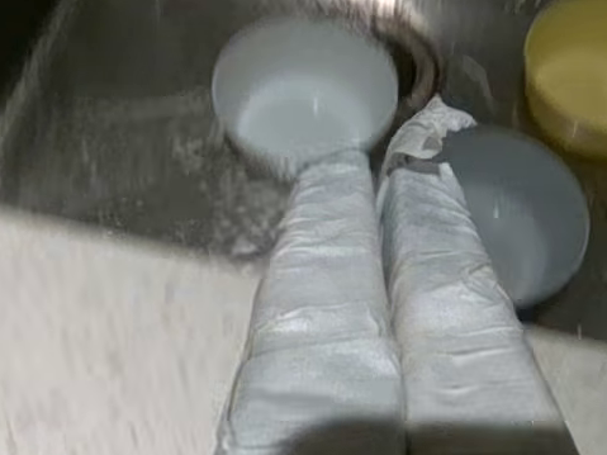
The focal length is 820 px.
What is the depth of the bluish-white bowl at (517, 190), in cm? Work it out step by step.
True size: about 11.9 cm
Endpoints: (483, 124), (566, 285)
Size in the image = sqrt((566 - 483)^2 + (285 - 124)^2) = 181 px
Distance from the camera = focal length * true size / size in the image = 820 * 11.9 / 181 = 53.9 cm
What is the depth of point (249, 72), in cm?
55.6
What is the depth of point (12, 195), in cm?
53.7
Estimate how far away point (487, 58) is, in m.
0.589
